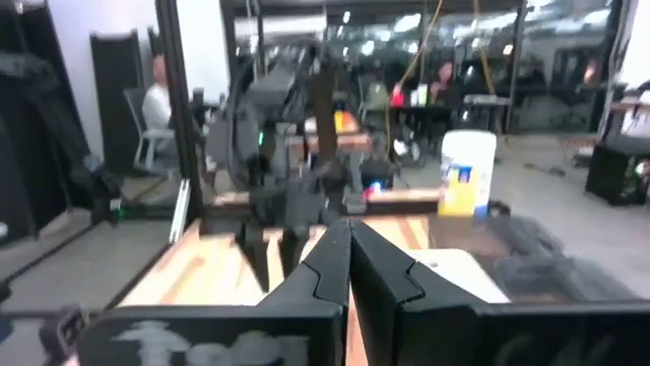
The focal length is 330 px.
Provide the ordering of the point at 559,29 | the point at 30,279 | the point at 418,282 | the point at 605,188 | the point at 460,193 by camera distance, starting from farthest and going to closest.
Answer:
the point at 559,29 → the point at 605,188 → the point at 30,279 → the point at 460,193 → the point at 418,282

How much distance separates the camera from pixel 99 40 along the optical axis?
3355mm

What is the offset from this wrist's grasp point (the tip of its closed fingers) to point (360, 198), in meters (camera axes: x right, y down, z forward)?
(0.086, 0.028, 0.769)

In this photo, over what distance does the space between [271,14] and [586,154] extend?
400.6 centimetres

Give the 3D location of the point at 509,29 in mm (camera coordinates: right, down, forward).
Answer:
(2158, -1754, 3787)

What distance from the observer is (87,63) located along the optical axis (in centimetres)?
346.2

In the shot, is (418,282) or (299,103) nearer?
(418,282)

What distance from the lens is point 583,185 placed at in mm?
3498

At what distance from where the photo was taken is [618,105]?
126.93 inches

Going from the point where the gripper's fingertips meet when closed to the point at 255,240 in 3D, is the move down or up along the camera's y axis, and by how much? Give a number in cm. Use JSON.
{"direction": "down", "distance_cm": 5.3}

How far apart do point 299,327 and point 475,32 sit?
4504 millimetres

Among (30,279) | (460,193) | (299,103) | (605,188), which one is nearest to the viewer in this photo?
(299,103)

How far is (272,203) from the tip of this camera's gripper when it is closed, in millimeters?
308

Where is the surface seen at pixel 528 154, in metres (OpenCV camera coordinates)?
(2.615, -0.347, 4.167)

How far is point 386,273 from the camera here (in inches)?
2.72

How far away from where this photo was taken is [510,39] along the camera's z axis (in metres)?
3.818

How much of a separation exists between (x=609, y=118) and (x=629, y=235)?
151.0 centimetres

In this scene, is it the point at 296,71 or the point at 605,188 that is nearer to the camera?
the point at 296,71

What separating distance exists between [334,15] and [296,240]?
383.3cm

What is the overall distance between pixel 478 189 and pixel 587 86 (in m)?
4.488

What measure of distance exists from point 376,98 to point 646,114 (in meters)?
2.519

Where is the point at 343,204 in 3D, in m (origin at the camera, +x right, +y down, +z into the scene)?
(0.053, 0.061, 0.858)

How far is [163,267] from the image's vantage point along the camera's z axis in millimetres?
639

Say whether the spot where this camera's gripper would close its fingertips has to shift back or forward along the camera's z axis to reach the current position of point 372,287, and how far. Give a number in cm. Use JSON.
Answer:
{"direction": "back", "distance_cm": 3.2}

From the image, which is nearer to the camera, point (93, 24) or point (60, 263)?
point (60, 263)

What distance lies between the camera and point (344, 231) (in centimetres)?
9.6

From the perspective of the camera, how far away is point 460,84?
3964 millimetres
